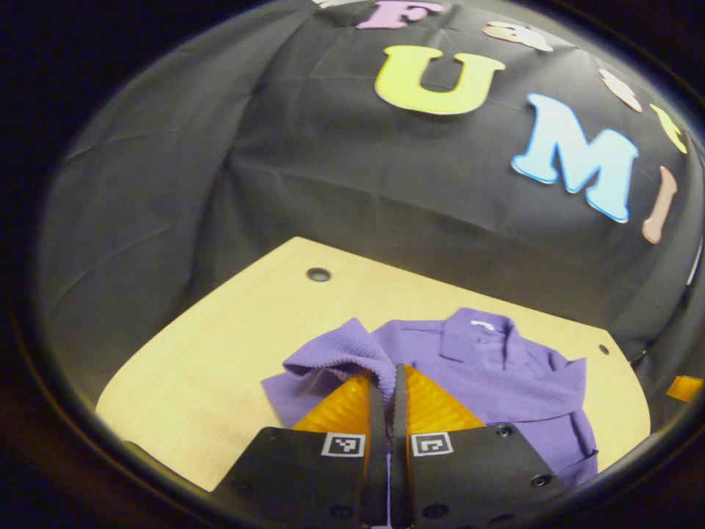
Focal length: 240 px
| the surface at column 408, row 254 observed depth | 68.0 cm |
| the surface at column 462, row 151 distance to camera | 49.6 cm |
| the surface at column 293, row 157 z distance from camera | 73.5 cm |
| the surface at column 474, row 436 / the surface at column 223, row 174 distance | 120.0 cm |
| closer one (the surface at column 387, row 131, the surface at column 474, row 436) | the surface at column 474, row 436 |
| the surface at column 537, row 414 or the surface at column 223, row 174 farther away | the surface at column 223, row 174 |
